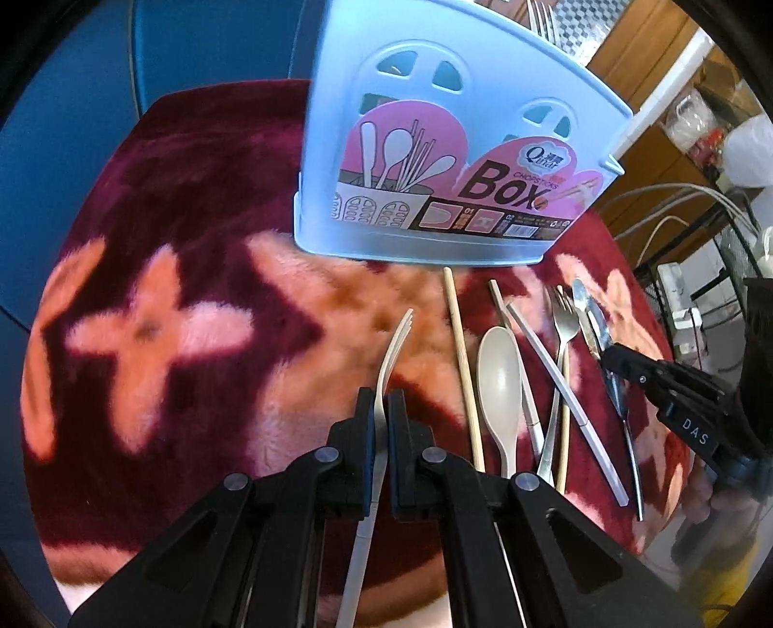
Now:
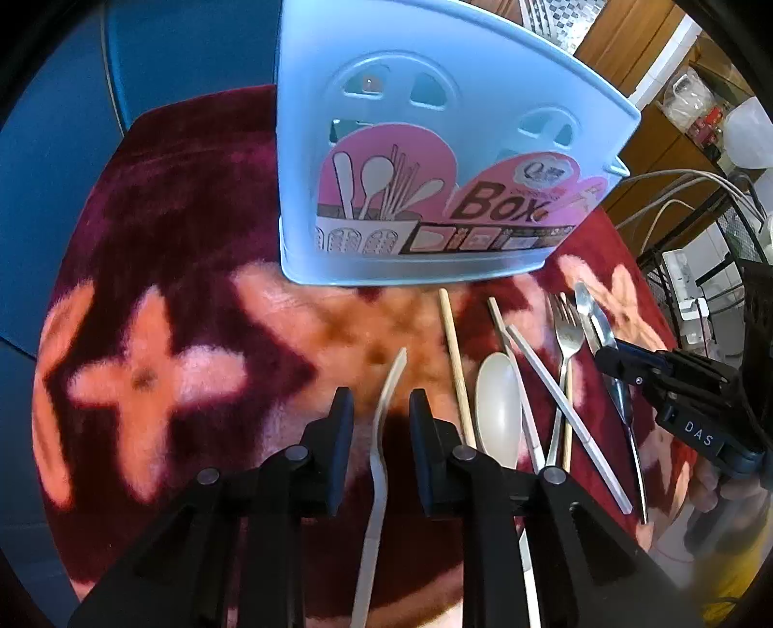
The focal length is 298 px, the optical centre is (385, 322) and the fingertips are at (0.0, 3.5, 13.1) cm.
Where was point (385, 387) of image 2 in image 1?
[389, 351]
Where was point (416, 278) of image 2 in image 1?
[422, 257]
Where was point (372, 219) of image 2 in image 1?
[388, 190]
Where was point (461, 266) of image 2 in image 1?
[465, 250]
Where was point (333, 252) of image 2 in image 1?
[347, 221]
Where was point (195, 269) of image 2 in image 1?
[210, 233]
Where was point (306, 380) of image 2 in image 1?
[312, 340]
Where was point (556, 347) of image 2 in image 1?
[554, 332]
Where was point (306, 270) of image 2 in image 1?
[319, 240]
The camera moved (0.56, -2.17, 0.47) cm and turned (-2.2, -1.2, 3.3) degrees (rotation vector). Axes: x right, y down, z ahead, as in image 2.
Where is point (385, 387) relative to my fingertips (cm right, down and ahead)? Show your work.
Match in image 1: (389, 351)
Lens distortion: small
Without the rotation = (389, 351) rotated by (2.2, 1.2, -3.3) degrees = (397, 339)
Shift in y = 339 - 387 = -48 px
Pixels from centre = 339 - 322 = 17 px
Depth = (focal length · move down - pixels from centre · move ahead) / shift = (298 · (-2.17) - 17 · 0.47) / (-48) = (-646.66 - 7.99) / (-48) = -654.65 / (-48) = 13.6 cm
Right of the camera = (x - centre x) · depth / focal length = (385 - 385) · 13.6 / 298 = 0.0 cm
Down from the camera = (y - centre y) · depth / focal length = (387 - 322) · 13.6 / 298 = 3.0 cm
Offset = (right, down, depth) - fingertips = (0.0, 3.0, 13.6) - (0.0, 3.5, 13.1) = (0.0, -0.5, 0.5) cm
Between the fingers? maybe
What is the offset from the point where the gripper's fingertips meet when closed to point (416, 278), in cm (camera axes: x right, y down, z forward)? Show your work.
Match in image 1: (422, 257)
Lens distortion: small
Without the rotation = (422, 257) rotated by (2.2, 1.2, -3.3) degrees = (425, 242)
Shift in y = 242 - 278 = -36 px
Pixels from centre = 242 - 322 = -80 px
Depth = (focal length · move down - pixels from centre · move ahead) / shift = (298 · (-2.17) - (-80) · 0.47) / (-36) = (-646.66 - (-37.6)) / (-36) = -609.06 / (-36) = 16.9 cm
Right of the camera = (x - centre x) · depth / focal length = (416 - 385) · 16.9 / 298 = 1.8 cm
Down from the camera = (y - centre y) · depth / focal length = (278 - 322) · 16.9 / 298 = -2.5 cm
Offset = (right, down, depth) - fingertips = (1.8, -2.5, 16.9) - (0.0, 3.5, 13.1) = (1.8, -6.0, 3.8) cm
Between the fingers? no
